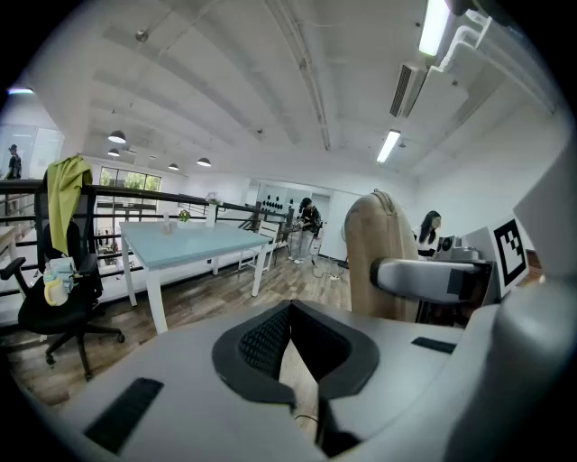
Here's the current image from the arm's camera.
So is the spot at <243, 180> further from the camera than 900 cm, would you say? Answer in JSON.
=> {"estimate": false}
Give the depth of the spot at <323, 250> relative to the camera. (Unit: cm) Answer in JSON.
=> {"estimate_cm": 419.7}
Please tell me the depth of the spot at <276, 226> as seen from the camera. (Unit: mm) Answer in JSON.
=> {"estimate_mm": 2265}
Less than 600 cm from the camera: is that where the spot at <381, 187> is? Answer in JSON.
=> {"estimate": true}
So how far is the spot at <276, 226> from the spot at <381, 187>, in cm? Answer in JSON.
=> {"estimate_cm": 337.7}
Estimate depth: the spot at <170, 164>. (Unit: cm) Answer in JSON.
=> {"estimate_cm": 459.3}
